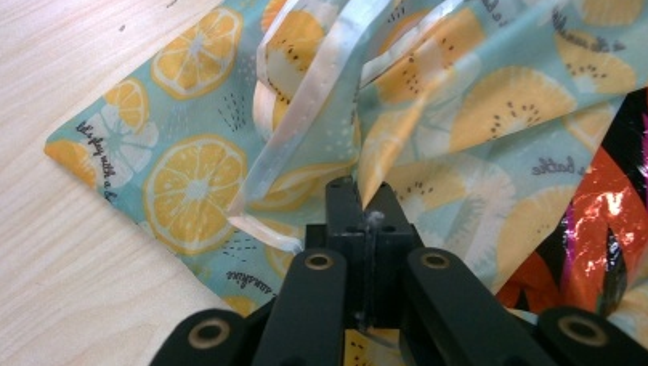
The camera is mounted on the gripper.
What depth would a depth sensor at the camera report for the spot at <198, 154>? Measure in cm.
17.4 cm.

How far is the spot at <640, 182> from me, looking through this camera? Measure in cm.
13.0 cm.

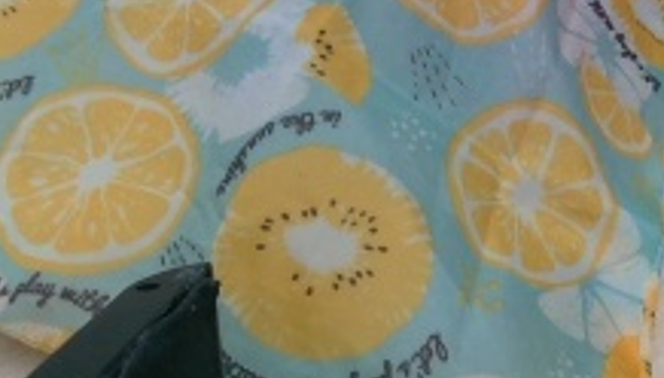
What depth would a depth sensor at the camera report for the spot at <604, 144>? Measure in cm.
19.7 cm.

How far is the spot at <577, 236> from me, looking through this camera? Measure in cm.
18.1 cm.

